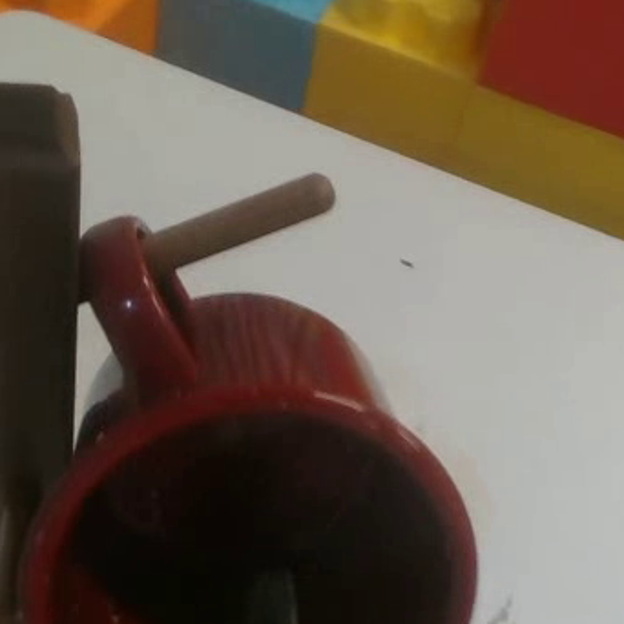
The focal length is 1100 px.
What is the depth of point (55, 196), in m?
0.214
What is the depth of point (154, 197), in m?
0.670
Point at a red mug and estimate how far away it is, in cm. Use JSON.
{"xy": [245, 453], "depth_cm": 30.8}
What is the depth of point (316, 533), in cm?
31.2
